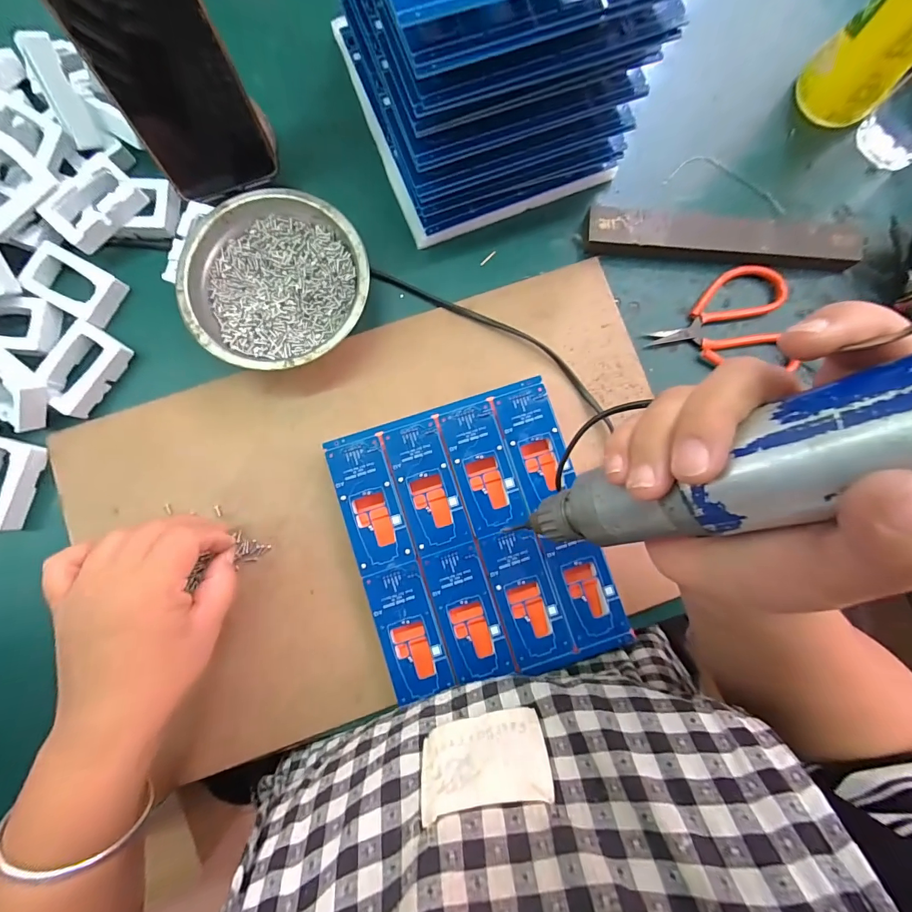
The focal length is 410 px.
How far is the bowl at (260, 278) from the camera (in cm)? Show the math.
Endpoints: (176, 278), (369, 278)
True size ≈ 13.9 cm
Size in the image = 369 − 176 = 193 px
Depth = focal length × true size / size in the image = 410 × 13.9 / 193 = 29.5 cm
